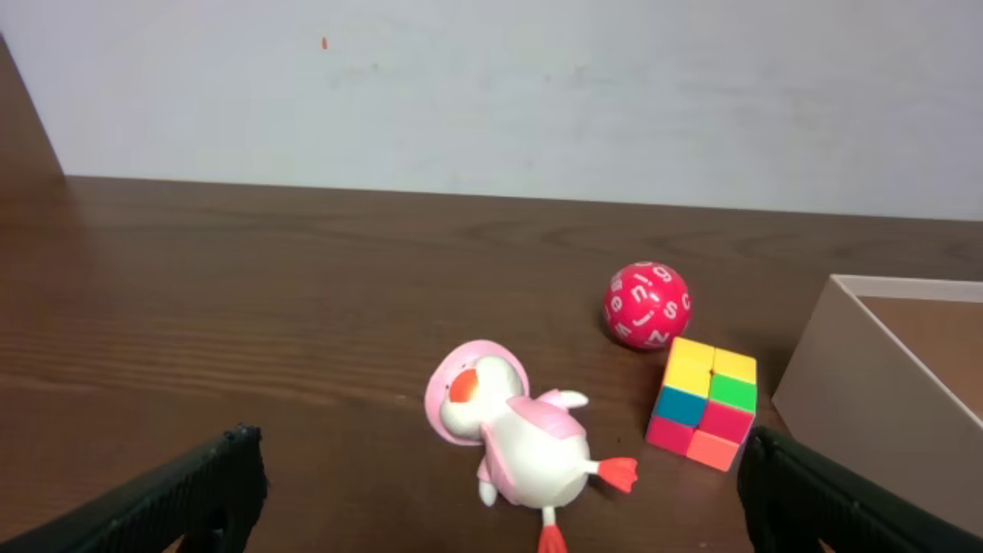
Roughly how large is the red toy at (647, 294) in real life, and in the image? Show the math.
Real span ≈ 6.2 cm
Opposite edges: (647, 261), (647, 347)
Apparent span = 347 − 261 = 86 px
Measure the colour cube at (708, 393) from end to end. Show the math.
Real span ≈ 6.6 cm
Opposite edges: (691, 457), (721, 349)
Apparent span = √((721 − 691)² + (457 − 349)²) = 112 px
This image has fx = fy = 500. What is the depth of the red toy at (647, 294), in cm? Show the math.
Distance from the camera = focal length × real span / apparent span = 500 × 6.2 / 86 = 36.0 cm
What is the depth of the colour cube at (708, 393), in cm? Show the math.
Distance from the camera = focal length × real span / apparent span = 500 × 6.6 / 112 = 29.5 cm
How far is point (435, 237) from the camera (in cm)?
51.7
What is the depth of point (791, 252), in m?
0.525
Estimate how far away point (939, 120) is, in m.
0.547
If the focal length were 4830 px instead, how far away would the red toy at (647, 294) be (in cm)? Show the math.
Distance from the camera = focal length × real span / apparent span = 4830 × 6.2 / 86 = 348.2 cm
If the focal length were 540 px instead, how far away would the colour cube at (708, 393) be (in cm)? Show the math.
Distance from the camera = focal length × real span / apparent span = 540 × 6.6 / 112 = 31.8 cm
